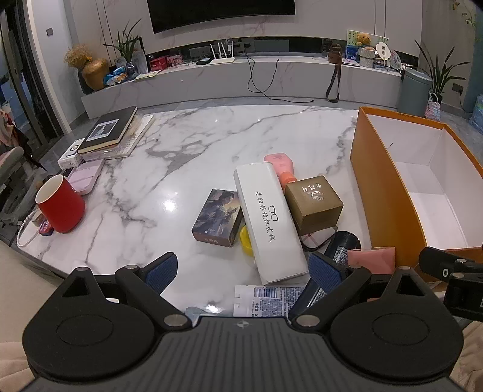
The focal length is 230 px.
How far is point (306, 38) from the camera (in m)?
1.279
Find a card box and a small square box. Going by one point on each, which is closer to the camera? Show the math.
Card box: at (218, 217), depth ≈ 32.0 cm
Small square box: at (314, 200), depth ≈ 27.9 cm
Comparison: 27.9 < 32.0
Closer: small square box
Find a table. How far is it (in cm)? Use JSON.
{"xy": [181, 145], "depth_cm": 49.7}
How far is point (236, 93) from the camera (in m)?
1.427
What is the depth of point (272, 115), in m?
0.563
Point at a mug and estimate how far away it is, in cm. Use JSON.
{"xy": [60, 205], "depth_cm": 31.7}
